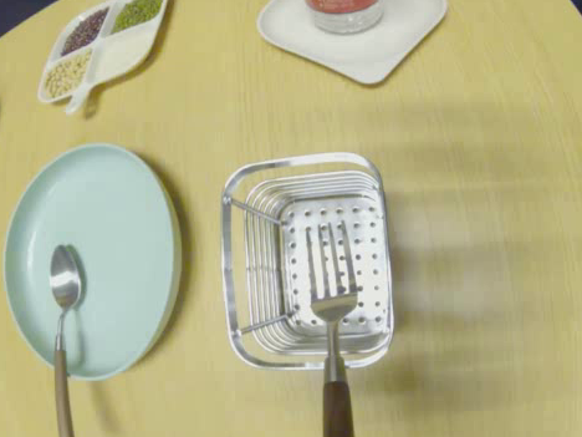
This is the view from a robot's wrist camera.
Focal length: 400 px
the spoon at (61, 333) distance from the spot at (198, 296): 13 cm
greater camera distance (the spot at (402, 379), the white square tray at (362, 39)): the white square tray at (362, 39)
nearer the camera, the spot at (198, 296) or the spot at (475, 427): the spot at (475, 427)
